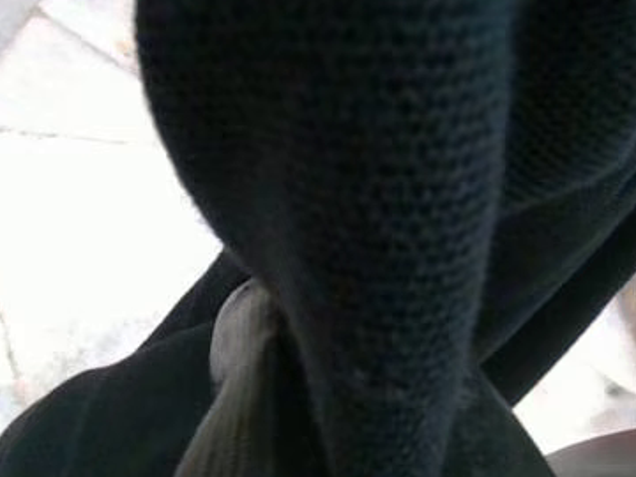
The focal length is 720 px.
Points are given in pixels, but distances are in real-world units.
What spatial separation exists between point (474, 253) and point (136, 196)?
2.925 feet

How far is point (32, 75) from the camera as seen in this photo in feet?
3.09

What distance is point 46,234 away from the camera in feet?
2.74

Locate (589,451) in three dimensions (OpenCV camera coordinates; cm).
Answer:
(17.1, 13.5, 45.4)

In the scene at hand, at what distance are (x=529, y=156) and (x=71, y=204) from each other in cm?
87.0

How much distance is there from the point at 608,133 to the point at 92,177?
89.8 centimetres

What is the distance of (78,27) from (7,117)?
19.7 cm

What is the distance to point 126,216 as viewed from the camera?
2.919 ft

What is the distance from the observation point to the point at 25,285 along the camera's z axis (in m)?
0.80

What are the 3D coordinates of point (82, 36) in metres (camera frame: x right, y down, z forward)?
(-0.335, -0.287, 1.008)

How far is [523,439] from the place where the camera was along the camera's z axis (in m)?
0.06

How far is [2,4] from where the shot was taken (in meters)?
0.98

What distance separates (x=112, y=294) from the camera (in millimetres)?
831

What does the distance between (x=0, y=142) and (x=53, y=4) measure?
259mm

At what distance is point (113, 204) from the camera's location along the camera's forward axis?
892mm

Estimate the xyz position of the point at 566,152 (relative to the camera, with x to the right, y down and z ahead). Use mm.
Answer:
(21, -7, 62)

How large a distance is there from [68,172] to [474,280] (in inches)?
35.44

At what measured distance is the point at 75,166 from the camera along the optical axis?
2.943 feet
